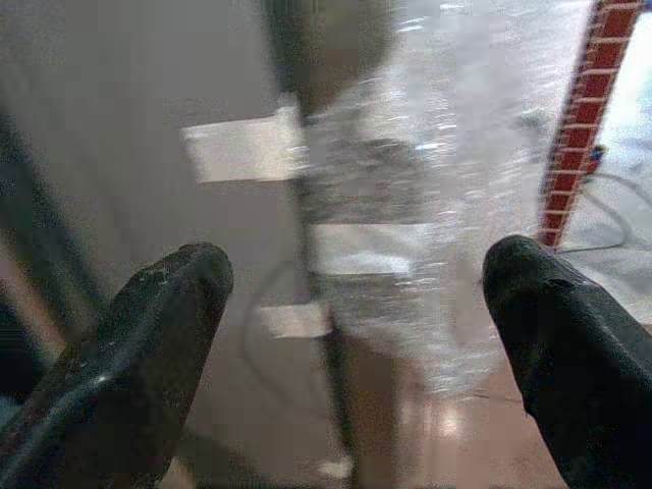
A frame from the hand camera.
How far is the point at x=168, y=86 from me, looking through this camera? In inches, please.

8.6 in.

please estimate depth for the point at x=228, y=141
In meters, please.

0.228 m.

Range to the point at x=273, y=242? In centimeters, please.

26.5 cm.

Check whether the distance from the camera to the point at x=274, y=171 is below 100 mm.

No.

